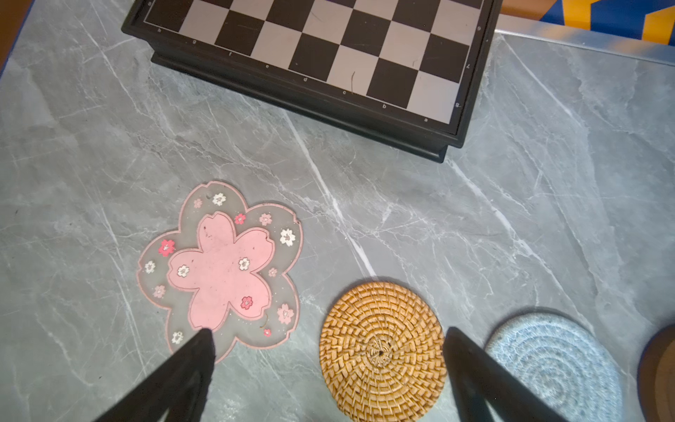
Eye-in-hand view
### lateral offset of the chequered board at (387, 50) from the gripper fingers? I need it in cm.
right by 5.0 centimetres

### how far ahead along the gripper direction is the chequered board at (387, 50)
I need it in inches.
7.0 inches

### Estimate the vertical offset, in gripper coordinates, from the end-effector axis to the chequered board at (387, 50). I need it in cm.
up by 10.9 centimetres

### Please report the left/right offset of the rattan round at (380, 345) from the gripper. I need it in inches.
right by 1.7 inches

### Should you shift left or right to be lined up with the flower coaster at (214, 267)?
left

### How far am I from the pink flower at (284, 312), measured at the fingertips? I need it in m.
0.128 metres

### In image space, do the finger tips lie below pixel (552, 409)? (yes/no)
no

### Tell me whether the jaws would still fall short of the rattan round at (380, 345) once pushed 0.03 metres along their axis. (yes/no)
yes

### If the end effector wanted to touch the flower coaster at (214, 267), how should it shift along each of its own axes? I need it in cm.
left by 10.7 centimetres; down by 5.6 centimetres; forward by 10.9 centimetres

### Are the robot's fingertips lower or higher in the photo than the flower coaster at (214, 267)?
lower

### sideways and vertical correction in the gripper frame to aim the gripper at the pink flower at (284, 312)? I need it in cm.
left by 4.1 centimetres; down by 8.6 centimetres

